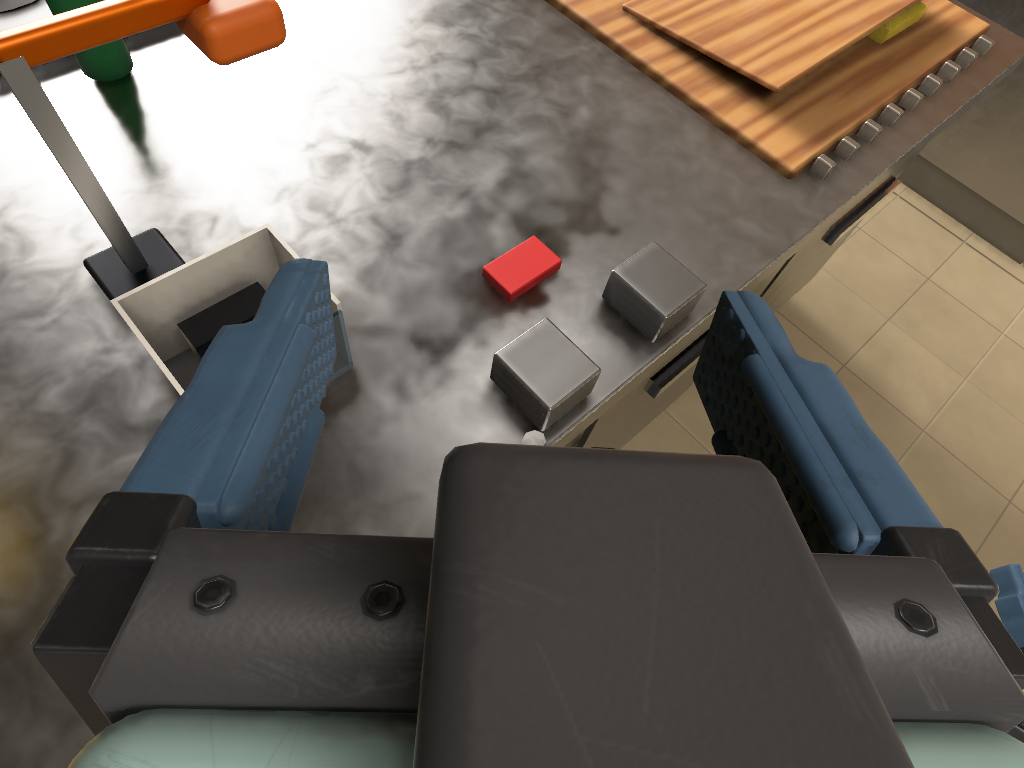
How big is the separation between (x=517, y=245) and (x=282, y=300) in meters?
0.80

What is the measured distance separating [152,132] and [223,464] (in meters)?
1.04

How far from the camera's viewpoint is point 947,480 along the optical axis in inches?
73.43

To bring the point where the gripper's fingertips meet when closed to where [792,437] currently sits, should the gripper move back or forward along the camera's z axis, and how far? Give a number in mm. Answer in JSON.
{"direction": "back", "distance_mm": 45}

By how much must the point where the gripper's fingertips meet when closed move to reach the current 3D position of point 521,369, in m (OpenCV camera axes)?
(0.008, -0.002, 0.573)

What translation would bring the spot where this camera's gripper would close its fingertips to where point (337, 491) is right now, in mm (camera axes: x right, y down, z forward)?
(-199, 136, 537)

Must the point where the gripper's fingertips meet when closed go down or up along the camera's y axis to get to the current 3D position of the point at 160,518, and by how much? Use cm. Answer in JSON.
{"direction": "down", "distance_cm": 3.3}

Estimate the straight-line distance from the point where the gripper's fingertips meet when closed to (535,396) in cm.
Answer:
56.1

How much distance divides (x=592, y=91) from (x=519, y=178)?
268mm

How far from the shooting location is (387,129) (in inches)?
38.93

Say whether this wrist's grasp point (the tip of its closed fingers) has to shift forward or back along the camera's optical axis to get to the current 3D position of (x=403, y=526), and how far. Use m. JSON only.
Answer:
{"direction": "forward", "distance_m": 0.527}

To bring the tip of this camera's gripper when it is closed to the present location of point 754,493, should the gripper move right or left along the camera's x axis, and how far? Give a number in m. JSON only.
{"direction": "right", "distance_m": 0.018}

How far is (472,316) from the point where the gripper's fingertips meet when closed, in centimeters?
68.1

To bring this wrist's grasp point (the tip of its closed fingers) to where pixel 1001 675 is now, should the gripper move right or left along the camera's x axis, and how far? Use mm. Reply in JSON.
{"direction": "right", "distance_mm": 50}

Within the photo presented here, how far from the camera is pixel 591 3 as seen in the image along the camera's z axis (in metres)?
1.20

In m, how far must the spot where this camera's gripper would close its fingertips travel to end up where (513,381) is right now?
0.58

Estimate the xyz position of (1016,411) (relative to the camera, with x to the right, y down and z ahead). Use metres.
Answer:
(1.646, 0.090, 2.023)

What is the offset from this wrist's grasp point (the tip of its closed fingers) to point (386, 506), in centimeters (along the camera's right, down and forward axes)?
(-14.3, 15.2, 53.6)

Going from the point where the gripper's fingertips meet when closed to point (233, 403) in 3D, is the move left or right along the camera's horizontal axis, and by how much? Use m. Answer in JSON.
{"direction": "left", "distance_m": 0.049}

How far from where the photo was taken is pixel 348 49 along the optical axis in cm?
107.5
